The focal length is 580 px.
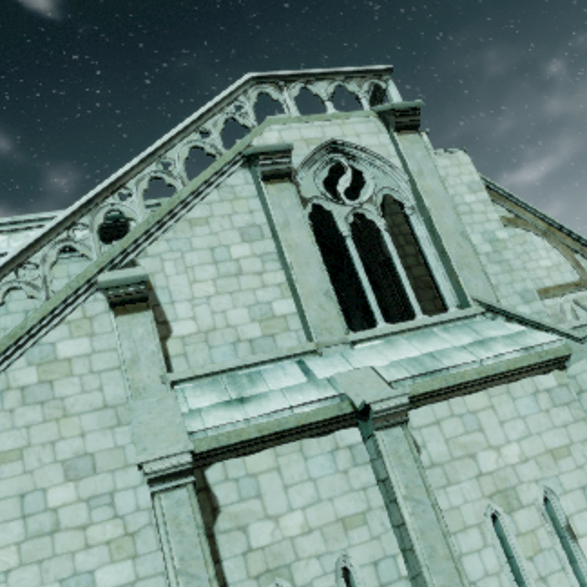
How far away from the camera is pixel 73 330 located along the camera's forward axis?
9936 millimetres

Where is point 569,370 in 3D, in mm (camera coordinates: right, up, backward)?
(4849, -1355, -9678)

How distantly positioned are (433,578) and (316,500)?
191 cm

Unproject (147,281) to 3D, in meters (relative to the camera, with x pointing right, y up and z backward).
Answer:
(-2.53, 0.16, -10.58)

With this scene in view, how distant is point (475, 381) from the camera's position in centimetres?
922

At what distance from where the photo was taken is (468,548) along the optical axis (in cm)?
800

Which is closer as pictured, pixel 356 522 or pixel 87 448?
pixel 356 522

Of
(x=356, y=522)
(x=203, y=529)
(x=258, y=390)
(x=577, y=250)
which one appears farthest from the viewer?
(x=577, y=250)

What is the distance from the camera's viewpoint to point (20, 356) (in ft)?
31.5

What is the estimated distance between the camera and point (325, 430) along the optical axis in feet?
28.1

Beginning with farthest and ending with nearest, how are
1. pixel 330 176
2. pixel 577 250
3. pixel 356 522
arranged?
pixel 577 250 > pixel 330 176 > pixel 356 522

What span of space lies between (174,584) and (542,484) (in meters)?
5.68

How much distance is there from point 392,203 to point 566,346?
716cm

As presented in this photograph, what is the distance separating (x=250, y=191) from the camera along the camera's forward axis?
39.1ft

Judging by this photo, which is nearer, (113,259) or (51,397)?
(51,397)

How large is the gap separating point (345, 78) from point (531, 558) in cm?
1081

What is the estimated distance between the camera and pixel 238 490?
801cm

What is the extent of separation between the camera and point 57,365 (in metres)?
9.60

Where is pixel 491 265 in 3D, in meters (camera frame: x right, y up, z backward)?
(5.34, 0.72, -15.21)

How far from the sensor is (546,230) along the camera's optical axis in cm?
1684

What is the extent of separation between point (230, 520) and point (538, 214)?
13.5m

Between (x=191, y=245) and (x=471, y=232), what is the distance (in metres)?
8.20

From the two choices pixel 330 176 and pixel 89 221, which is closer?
pixel 89 221
